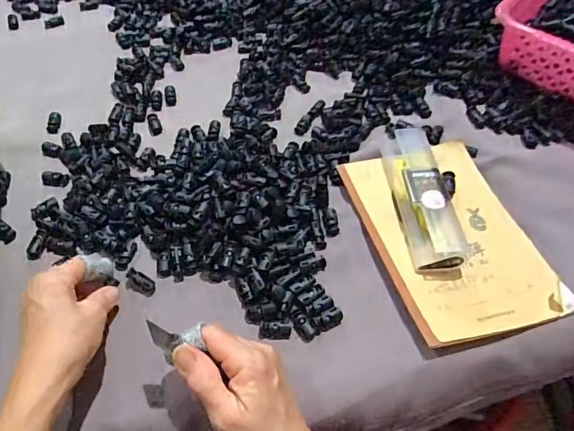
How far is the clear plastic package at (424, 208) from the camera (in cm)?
45.3
